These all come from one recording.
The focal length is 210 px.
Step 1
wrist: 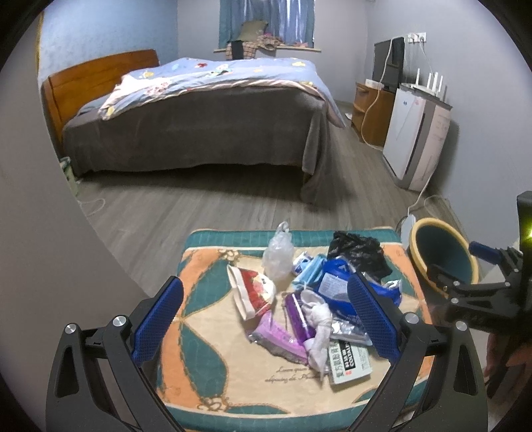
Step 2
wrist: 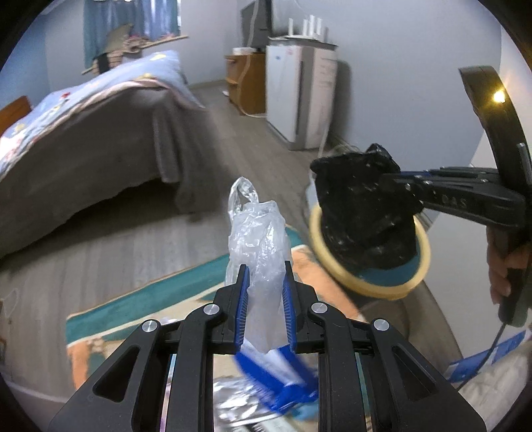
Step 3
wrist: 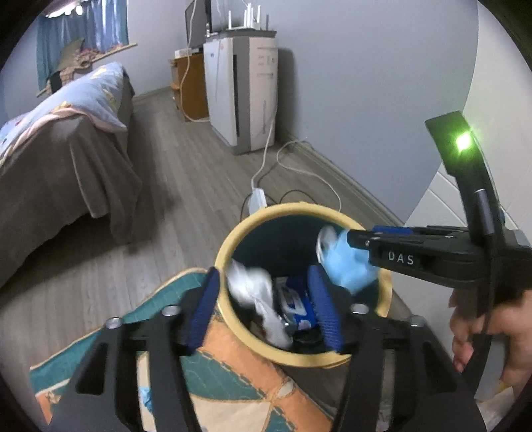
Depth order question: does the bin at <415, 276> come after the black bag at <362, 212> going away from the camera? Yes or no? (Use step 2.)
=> Yes.
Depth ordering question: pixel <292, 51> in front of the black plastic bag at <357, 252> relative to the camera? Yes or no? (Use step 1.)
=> No.
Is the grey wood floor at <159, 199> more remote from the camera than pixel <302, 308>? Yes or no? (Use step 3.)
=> Yes.
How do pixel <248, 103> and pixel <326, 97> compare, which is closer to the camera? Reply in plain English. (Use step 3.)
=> Pixel <326, 97>, it seems.
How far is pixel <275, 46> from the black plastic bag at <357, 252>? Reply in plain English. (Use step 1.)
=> They're about 312.5 centimeters apart.
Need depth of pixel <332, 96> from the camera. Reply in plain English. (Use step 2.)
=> I'd estimate 84.5 centimeters.
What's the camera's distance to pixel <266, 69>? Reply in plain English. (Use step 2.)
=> Maybe 94.1 centimeters.
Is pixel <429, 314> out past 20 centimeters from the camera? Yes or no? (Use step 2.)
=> Yes.
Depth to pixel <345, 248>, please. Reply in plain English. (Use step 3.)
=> Depth: 19.7 centimeters.
